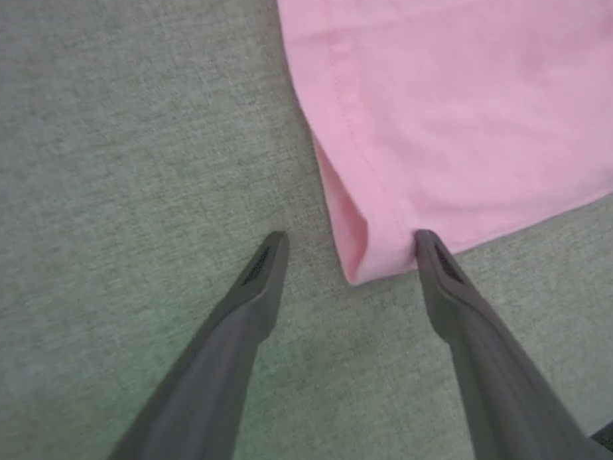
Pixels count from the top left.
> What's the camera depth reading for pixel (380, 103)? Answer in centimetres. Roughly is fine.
10 cm, roughly.
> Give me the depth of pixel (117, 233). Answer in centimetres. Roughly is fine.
Looks like 10 cm.
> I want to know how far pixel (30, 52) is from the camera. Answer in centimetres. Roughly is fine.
The depth is 9 cm.
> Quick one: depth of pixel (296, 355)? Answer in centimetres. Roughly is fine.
It's 10 cm away.
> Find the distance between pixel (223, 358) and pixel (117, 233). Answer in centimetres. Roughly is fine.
Around 5 cm, point to point.
